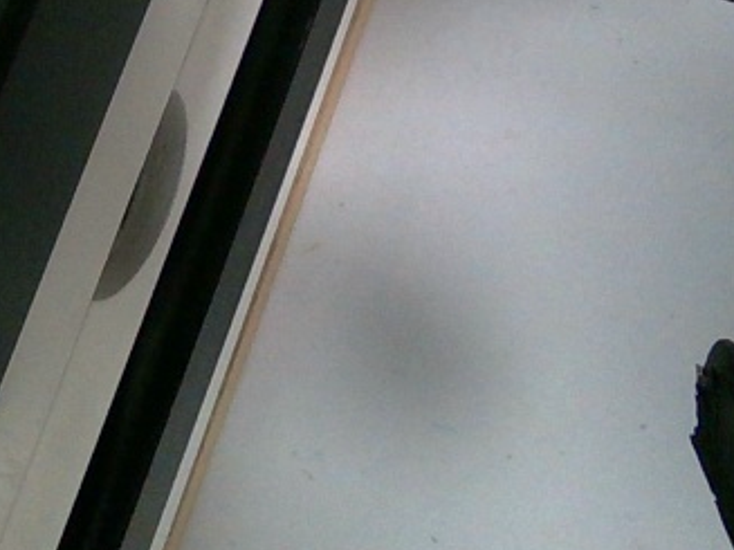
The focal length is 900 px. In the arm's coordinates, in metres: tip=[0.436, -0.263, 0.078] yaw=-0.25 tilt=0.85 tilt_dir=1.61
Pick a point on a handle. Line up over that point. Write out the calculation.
Handle: pixel (248, 156)
Where the gripper would land: (434, 373)
Gap right in the picture ~ -0.012 m
Gap up in the picture ~ 0.025 m
Picture right, in the arm's axes = (cos(yaw), sin(yaw)) = (cos(-0.25), sin(-0.25)) = (0.969, -0.247)
Picture up, in the arm's axes = (-sin(yaw), cos(yaw)) = (0.247, 0.969)
Move = gap right * picture right + gap up * picture up = -0.012 * (0.969, -0.247) + 0.025 * (0.247, 0.969) = (-0.005, 0.027) m
Target = tip + move = (0.436, -0.263) + (-0.005, 0.027) = (0.431, -0.236) m
Distance to move = sqrt((-0.005)**2 + 0.027**2) = 0.027 m
Already lined up (within 0.02 m)? 0.027 >= 0.02, so no
